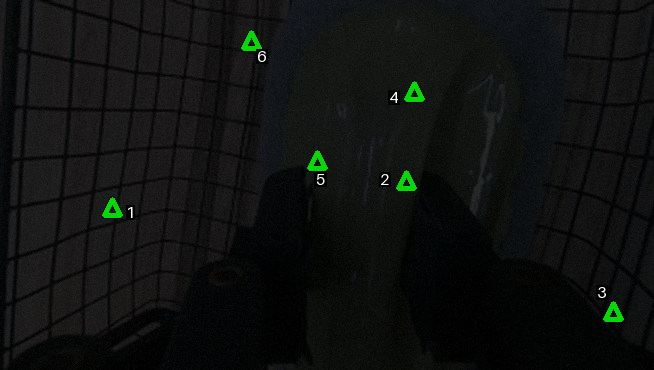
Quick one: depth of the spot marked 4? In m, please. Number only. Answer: 0.089
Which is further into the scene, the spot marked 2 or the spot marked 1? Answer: spot marked 1
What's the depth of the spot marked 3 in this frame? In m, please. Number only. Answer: 0.145
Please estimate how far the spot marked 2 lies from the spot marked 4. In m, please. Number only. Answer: 0.018
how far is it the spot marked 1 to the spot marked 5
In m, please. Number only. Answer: 0.136
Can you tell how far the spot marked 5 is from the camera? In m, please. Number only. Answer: 0.094
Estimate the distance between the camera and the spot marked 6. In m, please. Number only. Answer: 0.165
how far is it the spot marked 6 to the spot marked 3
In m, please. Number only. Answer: 0.152
